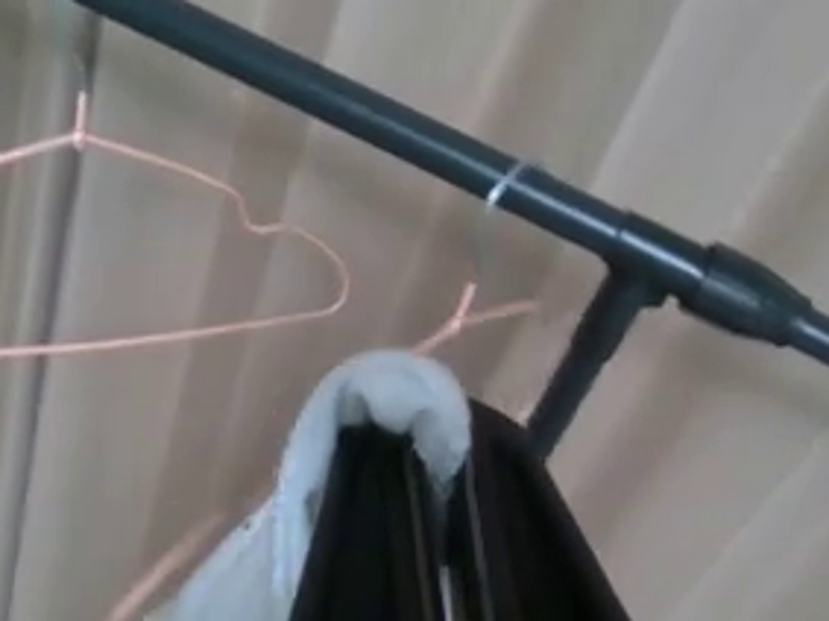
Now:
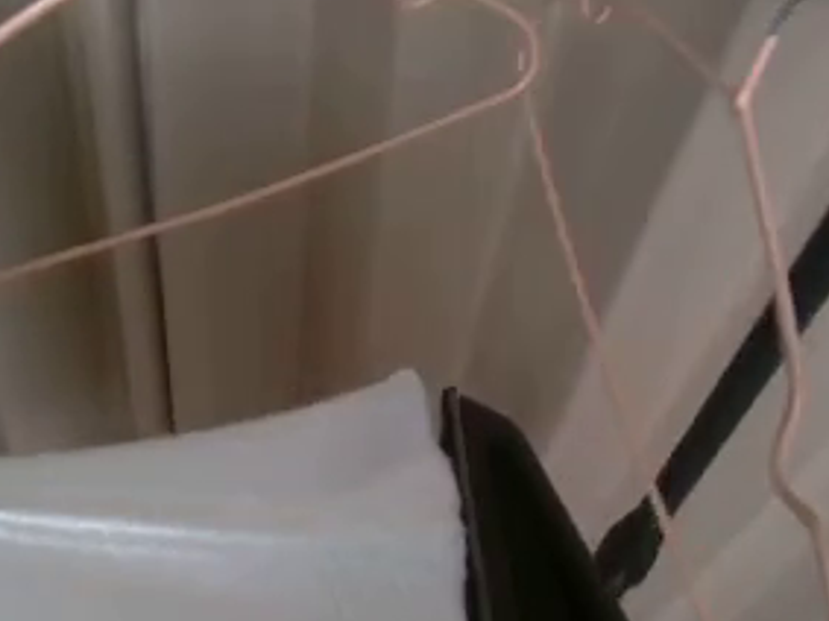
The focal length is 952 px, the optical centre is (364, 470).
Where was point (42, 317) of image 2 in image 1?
out of view
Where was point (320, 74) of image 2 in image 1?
[210, 273]
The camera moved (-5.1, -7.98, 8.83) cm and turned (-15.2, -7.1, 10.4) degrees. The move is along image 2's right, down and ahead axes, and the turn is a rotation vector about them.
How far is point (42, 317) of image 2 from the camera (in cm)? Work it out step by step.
Match in image 1: out of view, so can't triangulate
Depth by eye ~ 97.8 cm
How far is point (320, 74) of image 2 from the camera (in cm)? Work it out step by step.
Match in image 1: (210, 273)
Lens distortion: small
Without the rotation = (210, 273) rotated by (15.2, 7.1, -10.4) degrees = (261, 18)
Parallax in x = 261 - 320 = -59 px
Pixels from centre = 261 - 364 = -103 px
Depth = (focal length * move right - pixels from centre * move ahead) / parallax = (952 * (-5.1) - (-103) * 8.83) / (-59) = (-4855.2 - (-909.49)) / (-59) = -3945.71 / (-59) = 66.9 cm
